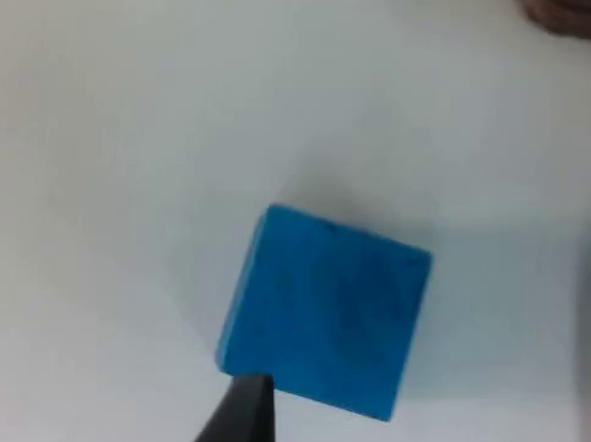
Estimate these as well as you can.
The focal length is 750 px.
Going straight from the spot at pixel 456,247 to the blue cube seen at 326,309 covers 8 centimetres.
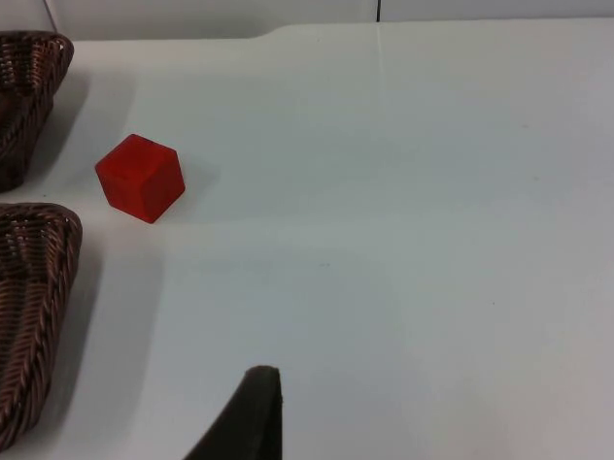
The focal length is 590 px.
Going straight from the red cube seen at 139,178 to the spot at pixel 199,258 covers 8 centimetres.
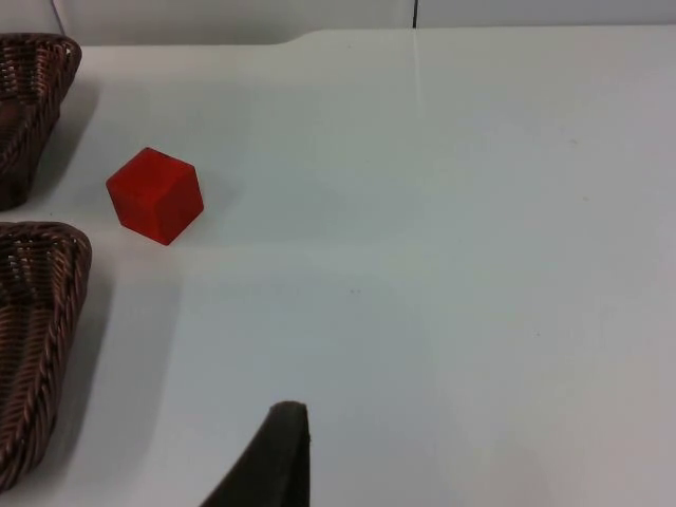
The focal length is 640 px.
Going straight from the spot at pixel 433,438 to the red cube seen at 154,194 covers 27 centimetres.
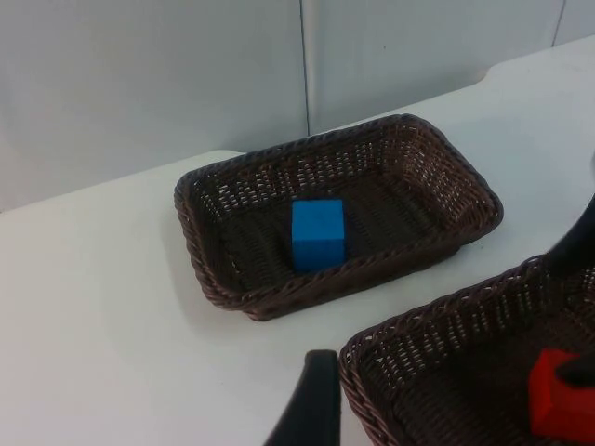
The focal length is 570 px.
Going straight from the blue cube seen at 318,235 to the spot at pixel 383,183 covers 16 centimetres.
